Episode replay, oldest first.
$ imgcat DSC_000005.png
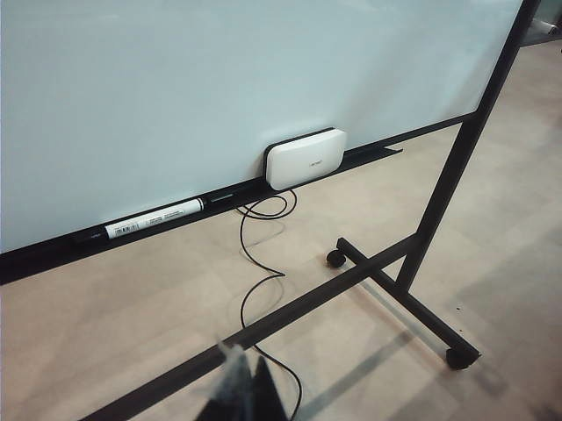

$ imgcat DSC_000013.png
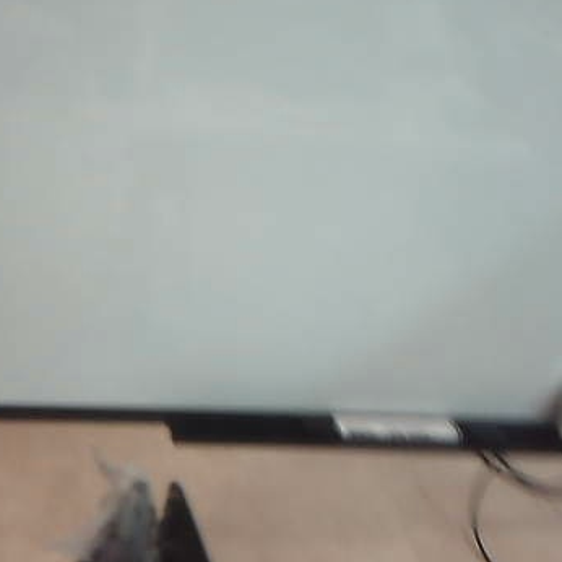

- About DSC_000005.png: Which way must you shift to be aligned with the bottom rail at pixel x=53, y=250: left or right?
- left
